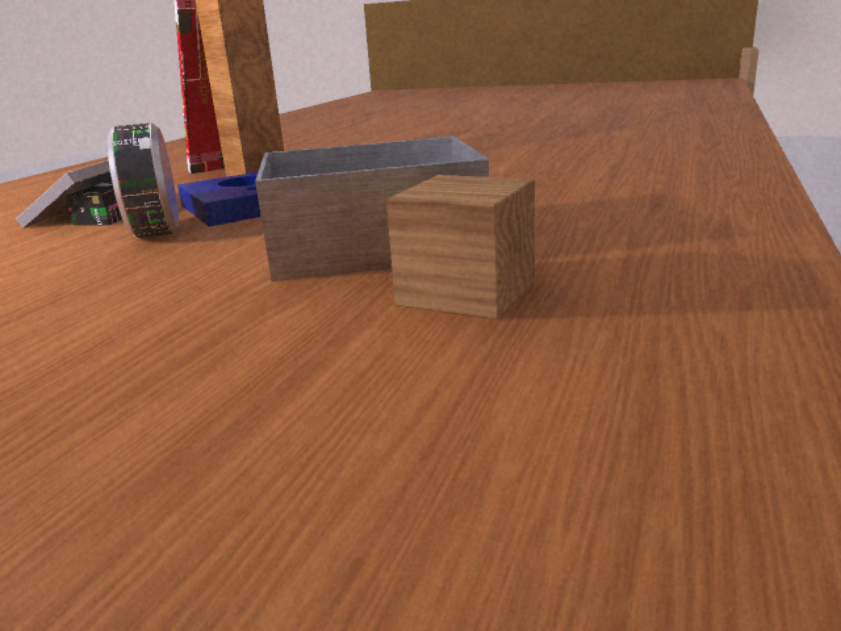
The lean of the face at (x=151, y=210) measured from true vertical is 22 deg.
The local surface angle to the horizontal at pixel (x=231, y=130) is 89 deg.
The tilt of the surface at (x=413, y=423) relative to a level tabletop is 0 deg.
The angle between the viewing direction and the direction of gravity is 67 deg.
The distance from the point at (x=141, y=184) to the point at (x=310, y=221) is 159mm.
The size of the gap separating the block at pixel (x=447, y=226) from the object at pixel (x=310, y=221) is 15mm.
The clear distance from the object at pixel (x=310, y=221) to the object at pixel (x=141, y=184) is 75mm.
